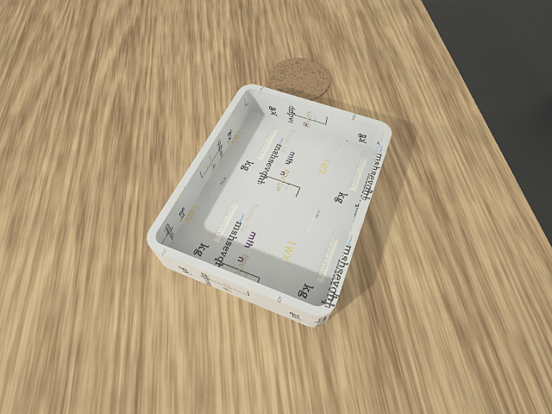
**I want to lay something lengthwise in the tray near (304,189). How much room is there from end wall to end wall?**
8.8 inches

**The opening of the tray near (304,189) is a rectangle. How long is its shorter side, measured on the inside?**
6.9 inches

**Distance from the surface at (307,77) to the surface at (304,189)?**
7.6 inches

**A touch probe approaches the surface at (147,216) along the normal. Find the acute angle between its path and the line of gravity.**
0 degrees

